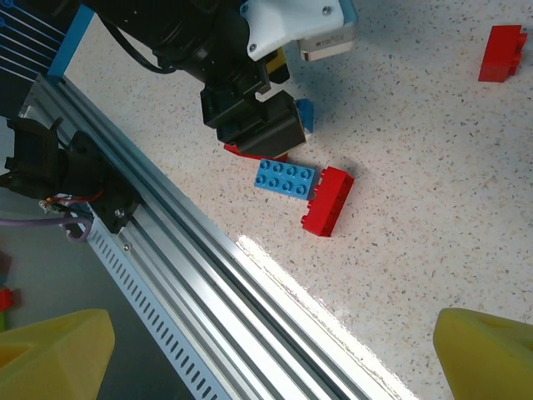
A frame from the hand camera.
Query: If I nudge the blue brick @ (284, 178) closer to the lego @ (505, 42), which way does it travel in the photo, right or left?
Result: right
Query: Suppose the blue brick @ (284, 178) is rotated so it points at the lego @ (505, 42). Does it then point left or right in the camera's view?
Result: right
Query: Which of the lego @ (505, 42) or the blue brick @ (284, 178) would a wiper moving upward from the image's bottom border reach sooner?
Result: the blue brick
